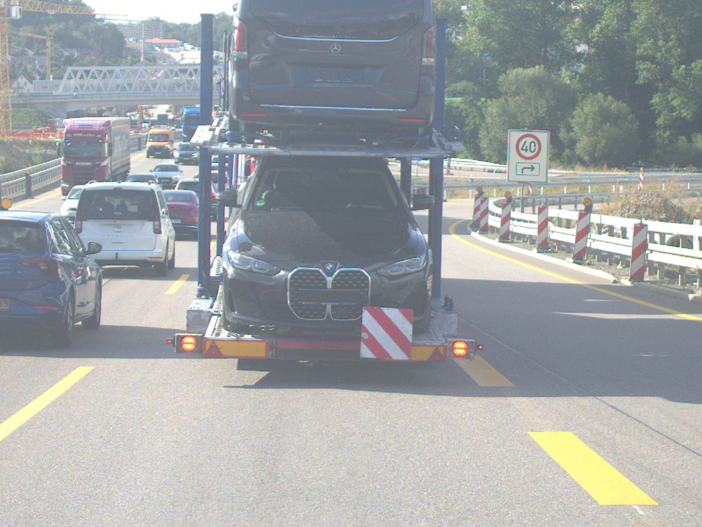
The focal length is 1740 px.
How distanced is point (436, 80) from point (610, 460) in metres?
5.12

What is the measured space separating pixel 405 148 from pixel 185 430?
4.51 metres

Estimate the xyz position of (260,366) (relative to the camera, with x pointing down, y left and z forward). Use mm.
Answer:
(976, 862, 16643)

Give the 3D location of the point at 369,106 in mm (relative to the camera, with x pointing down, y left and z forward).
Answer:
(-1348, -161, 15037)

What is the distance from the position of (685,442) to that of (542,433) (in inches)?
38.1

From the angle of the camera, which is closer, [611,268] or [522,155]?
[611,268]

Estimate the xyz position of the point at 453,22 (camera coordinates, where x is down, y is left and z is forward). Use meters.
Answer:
(-2.46, -1.05, 17.88)

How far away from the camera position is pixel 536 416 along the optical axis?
42.6 ft

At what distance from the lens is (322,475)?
33.0 feet

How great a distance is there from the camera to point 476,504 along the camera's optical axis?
9.16 m

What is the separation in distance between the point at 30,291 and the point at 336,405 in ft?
16.9

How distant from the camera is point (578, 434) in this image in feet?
38.6

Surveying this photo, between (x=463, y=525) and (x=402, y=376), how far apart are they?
6.73m

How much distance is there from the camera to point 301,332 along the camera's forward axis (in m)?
16.1

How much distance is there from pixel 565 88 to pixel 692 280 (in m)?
19.9

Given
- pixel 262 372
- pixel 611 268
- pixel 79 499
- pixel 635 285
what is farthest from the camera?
pixel 611 268

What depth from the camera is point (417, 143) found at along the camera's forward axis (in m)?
16.0

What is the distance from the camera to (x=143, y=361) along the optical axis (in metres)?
16.9

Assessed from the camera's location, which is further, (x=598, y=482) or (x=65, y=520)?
(x=598, y=482)

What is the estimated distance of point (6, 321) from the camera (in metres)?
17.5

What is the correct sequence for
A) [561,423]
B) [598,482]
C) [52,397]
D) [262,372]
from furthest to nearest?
[262,372] → [52,397] → [561,423] → [598,482]

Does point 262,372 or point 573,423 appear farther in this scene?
point 262,372

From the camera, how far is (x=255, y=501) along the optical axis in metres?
9.11
